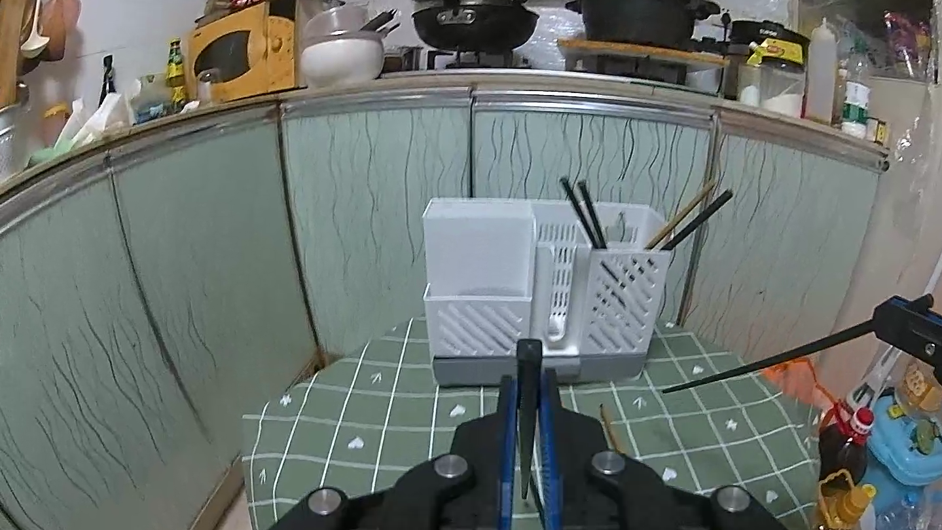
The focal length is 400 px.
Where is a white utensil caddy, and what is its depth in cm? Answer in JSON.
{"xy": [510, 268], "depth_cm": 38.2}
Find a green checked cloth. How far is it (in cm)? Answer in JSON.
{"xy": [372, 416], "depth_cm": 37.6}
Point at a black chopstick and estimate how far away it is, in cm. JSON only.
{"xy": [725, 197], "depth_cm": 31.1}
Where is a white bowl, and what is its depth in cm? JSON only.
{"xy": [354, 58], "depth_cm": 66.2}
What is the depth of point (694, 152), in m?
0.66
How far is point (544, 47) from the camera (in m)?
1.10
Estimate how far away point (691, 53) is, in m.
0.79
